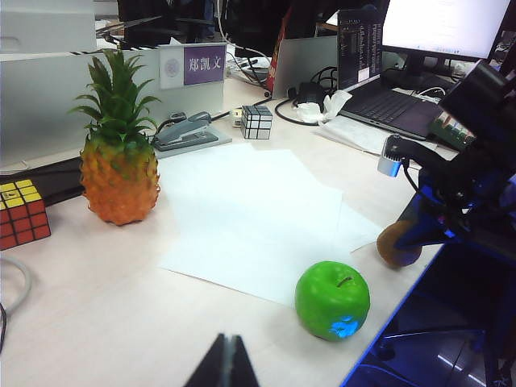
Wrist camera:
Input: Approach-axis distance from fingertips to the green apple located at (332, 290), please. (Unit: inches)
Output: about 8.4in
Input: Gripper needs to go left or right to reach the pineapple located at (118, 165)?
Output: left
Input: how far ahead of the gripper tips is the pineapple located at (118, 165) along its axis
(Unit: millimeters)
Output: about 355mm
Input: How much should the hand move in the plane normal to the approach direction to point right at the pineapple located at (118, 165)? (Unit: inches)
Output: 7.0in to the left, then 4.4in down
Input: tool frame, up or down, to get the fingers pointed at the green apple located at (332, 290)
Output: down
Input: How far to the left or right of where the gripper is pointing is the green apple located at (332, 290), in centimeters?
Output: 7.6cm to the right
